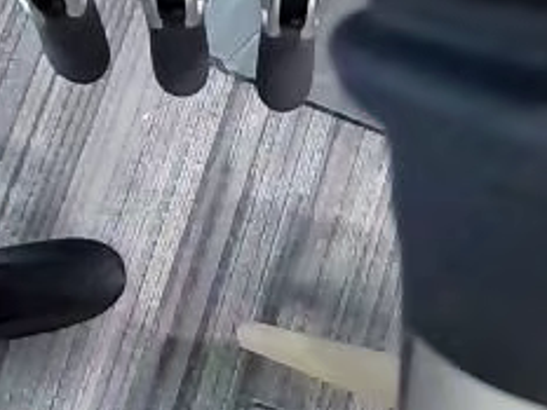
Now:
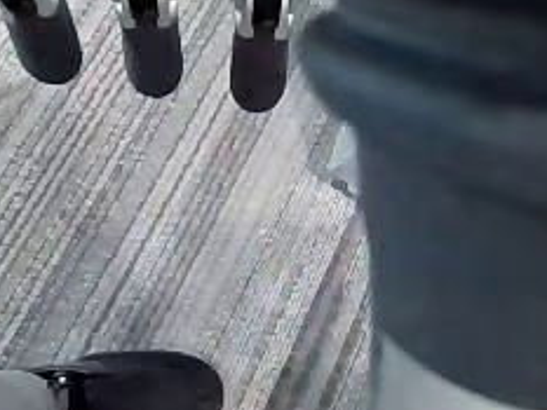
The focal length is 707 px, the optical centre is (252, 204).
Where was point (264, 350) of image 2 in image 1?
[160, 226]
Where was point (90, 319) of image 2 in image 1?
out of view
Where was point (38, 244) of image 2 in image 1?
out of view
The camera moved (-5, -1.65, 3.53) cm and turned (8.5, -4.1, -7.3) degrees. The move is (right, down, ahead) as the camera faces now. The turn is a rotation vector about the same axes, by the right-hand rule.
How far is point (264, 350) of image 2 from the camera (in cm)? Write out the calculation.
In image 1: (160, 226)
Lens distortion: small
Corrected for the turn = (160, 226) rotated by (-8.5, 4.1, 7.3) degrees = (201, 323)
Parallax in x = 201 - 264 = -63 px
Pixels from centre = 201 - 252 = -51 px
Depth = (focal length · move right - pixels from centre · move ahead) / parallax = (707 · (-5) - (-51) · 3.53) / (-63) = (-3535 - (-180.03)) / (-63) = -3354.97 / (-63) = 53.3 cm
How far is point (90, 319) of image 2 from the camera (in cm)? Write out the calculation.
In image 1: out of view, so can't triangulate
Depth ≈ 51.6 cm
